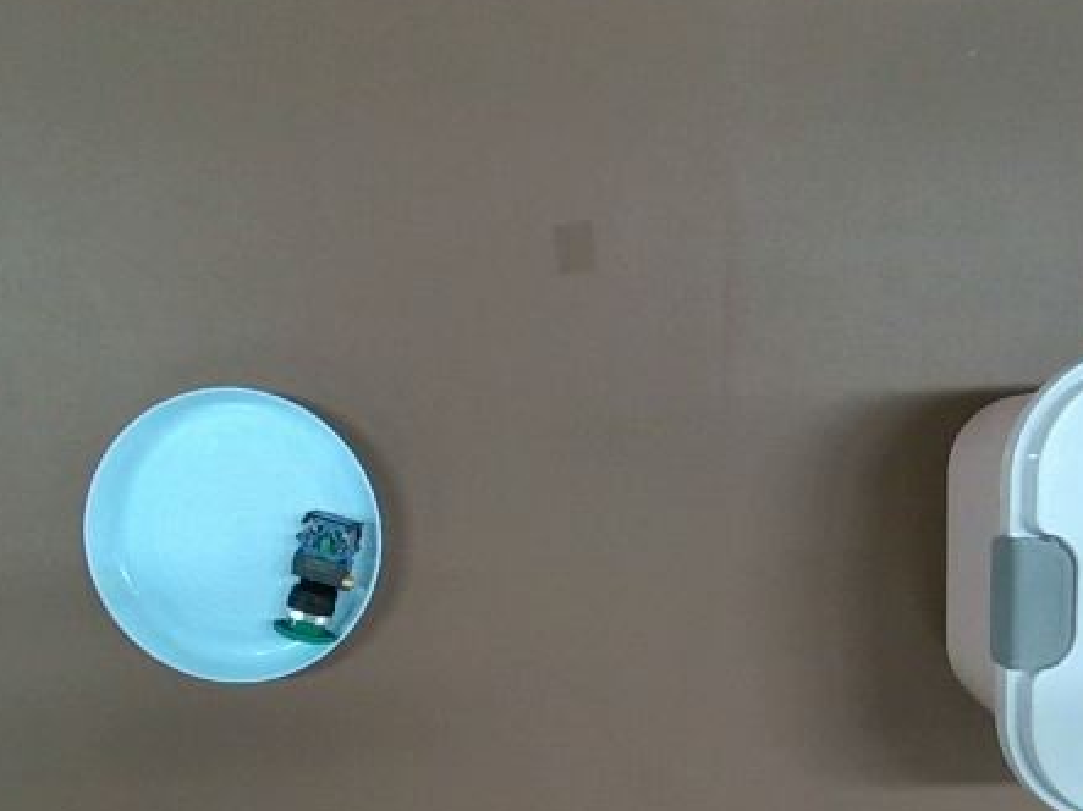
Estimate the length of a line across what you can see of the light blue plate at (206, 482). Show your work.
Physical size ≈ 18.3 cm
Edges: (232, 389), (232, 680)
Apparent size = 680 − 389 = 291 px
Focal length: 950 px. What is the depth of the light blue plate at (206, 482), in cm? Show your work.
Depth = focal length × physical size / apparent size = 950 × 18.3 / 291 = 59.7 cm
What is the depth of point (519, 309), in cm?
58.2
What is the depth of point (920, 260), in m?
0.577
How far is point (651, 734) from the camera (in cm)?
61.7
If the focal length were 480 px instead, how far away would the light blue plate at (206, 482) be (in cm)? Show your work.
Depth = focal length × physical size / apparent size = 480 × 18.3 / 291 = 30.2 cm
